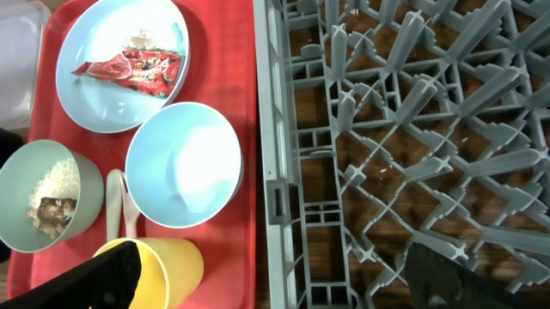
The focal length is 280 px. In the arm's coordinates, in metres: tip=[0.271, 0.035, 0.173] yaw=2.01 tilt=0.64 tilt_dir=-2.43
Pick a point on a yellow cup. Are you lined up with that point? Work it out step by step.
Yellow cup: at (173, 264)
Going straight down, the gripper lands at: (308, 224)
Error right in the image ≈ -0.106 m
Error up in the image ≈ -0.031 m
Image right, in the arm's axes = (cos(yaw), sin(yaw)) = (cos(2.01), sin(2.01)) = (-0.425, 0.905)
Image up, in the arm's axes = (-sin(yaw), cos(yaw)) = (-0.905, -0.425)
Move = error right × image right + error up × image up = -0.106 × (-0.425, 0.905) + (-0.031) × (-0.905, -0.425) = (0.073, -0.083) m
Goal = tip + move = (0.271, 0.035) + (0.073, -0.083) = (0.344, -0.048) m
Length of the move = √(0.073² + (-0.083)²) = 0.111 m
Lined up (within 0.02 m)? 0.111 ≥ 0.02, so no
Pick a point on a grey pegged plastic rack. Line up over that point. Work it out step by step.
Grey pegged plastic rack: at (514, 58)
Going straight down, the gripper lands at: (308, 224)
Error right in the image ≈ 0.187 m
Error up in the image ≈ 0.148 m
Image right, in the arm's axes = (cos(yaw), sin(yaw)) = (cos(2.01), sin(2.01)) = (-0.425, 0.905)
Image up, in the arm's axes = (-sin(yaw), cos(yaw)) = (-0.905, -0.425)
Move = error right × image right + error up × image up = 0.187 × (-0.425, 0.905) + 0.148 × (-0.905, -0.425) = (-0.213, 0.106) m
Goal = tip + move = (0.271, 0.035) + (-0.213, 0.106) = (0.058, 0.141) m
Length of the move = √((-0.213)² + 0.106²) = 0.238 m
Lined up before moving (within 0.02 m)? 0.238 ≥ 0.02, so no
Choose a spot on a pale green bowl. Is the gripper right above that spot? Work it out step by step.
Pale green bowl: at (33, 160)
Going straight down, the gripper lands at: (308, 224)
Error right in the image ≈ -0.314 m
Error up in the image ≈ 0.067 m
Image right, in the arm's axes = (cos(yaw), sin(yaw)) = (cos(2.01), sin(2.01)) = (-0.425, 0.905)
Image up, in the arm's axes = (-sin(yaw), cos(yaw)) = (-0.905, -0.425)
Move = error right × image right + error up × image up = -0.314 × (-0.425, 0.905) + 0.067 × (-0.905, -0.425) = (0.073, -0.313) m
Goal = tip + move = (0.271, 0.035) + (0.073, -0.313) = (0.344, -0.278) m
Length of the move = √(0.073² + (-0.313)²) = 0.321 m
Lined up (within 0.02 m)? 0.321 ≥ 0.02, so no
